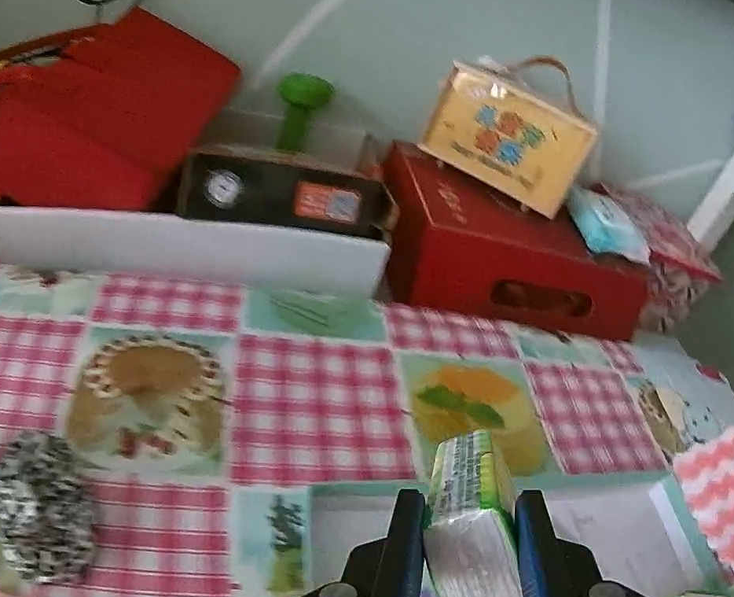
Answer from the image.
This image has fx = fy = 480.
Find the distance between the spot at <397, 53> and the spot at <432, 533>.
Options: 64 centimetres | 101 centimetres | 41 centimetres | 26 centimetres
64 centimetres
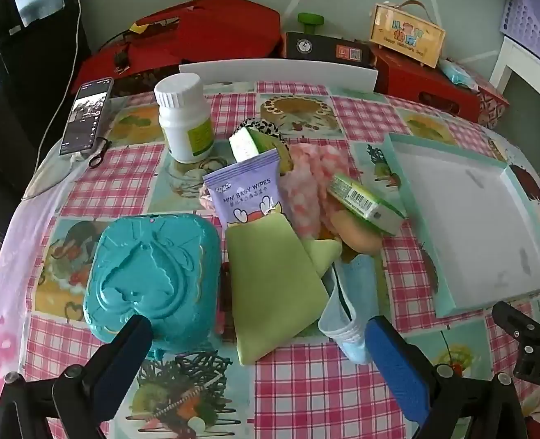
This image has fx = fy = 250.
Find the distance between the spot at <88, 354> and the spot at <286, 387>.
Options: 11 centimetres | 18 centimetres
18 centimetres
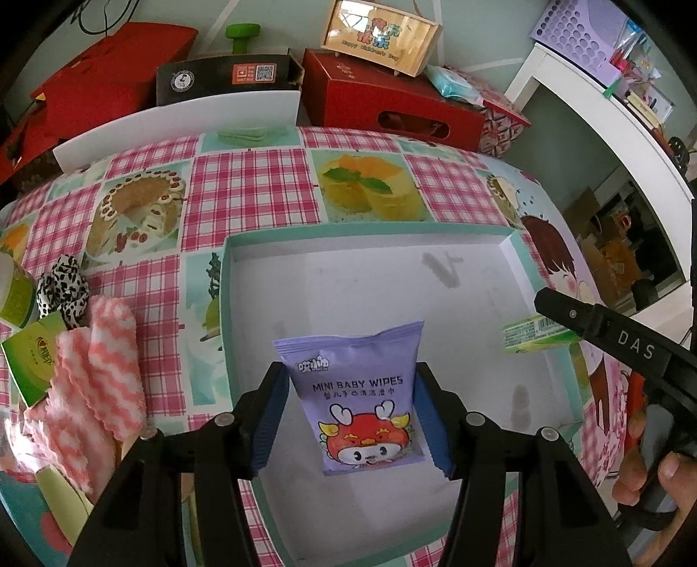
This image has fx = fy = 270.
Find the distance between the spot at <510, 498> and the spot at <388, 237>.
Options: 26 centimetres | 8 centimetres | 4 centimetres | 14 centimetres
26 centimetres
